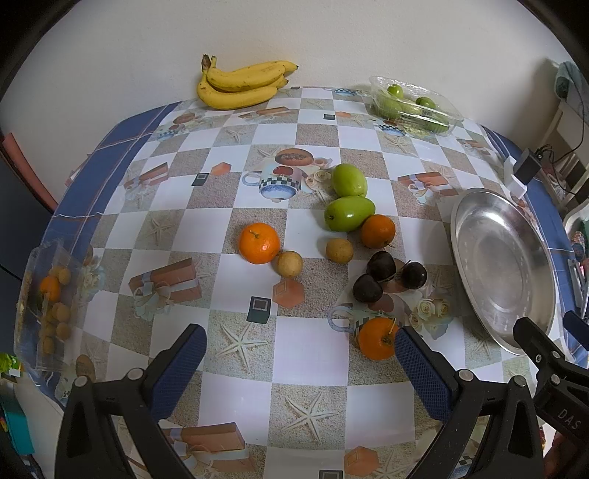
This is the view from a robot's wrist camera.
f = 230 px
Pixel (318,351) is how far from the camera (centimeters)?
19.0
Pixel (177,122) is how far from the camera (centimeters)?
37.0
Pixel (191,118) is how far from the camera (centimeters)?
37.2
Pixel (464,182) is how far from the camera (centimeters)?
28.6
